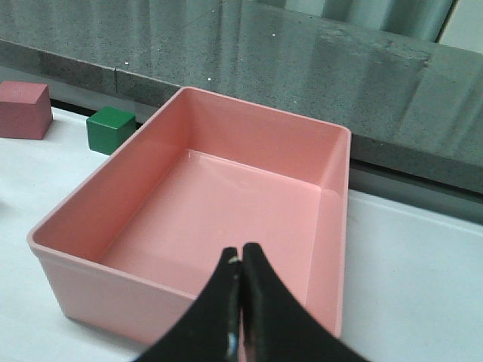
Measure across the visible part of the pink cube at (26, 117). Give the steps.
Physical size ≈ 8.1 cm
Opposite edges: (26, 82), (26, 138)
Size in the image = 138 − 82 = 56 px
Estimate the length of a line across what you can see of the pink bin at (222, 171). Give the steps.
Physical size ≈ 25.3 cm
Opposite edges: (53, 210), (345, 224)
Size in the image = √((345 − 53)² + (224 − 210)²) = 292 px
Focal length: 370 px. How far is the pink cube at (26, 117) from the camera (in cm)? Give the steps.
Depth = focal length × physical size / size in the image = 370 × 8.1 / 56 = 53.5 cm
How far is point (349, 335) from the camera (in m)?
0.366
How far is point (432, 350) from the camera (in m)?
0.367
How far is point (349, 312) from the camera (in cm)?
38.7
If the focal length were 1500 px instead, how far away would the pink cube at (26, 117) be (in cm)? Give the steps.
Depth = focal length × physical size / size in the image = 1500 × 8.1 / 56 = 217.0 cm
